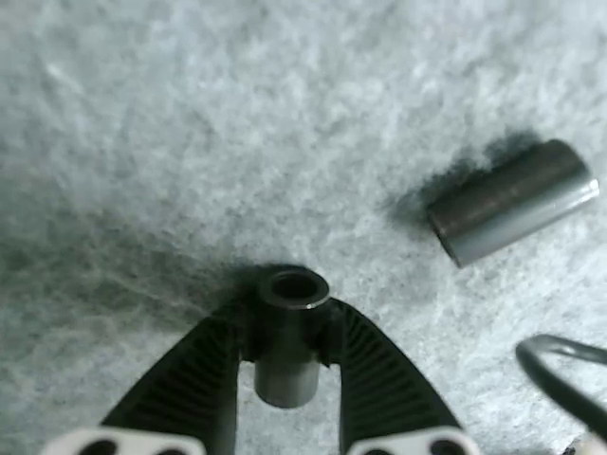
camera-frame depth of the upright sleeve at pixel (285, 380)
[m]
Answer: 0.108 meters
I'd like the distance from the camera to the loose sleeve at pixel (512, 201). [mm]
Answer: 94 millimeters
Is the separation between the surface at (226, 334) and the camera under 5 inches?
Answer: yes
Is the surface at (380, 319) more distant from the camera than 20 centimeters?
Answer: no
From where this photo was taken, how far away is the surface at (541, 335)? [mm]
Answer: 156 millimeters
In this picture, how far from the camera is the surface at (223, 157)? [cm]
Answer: 8.7 centimeters
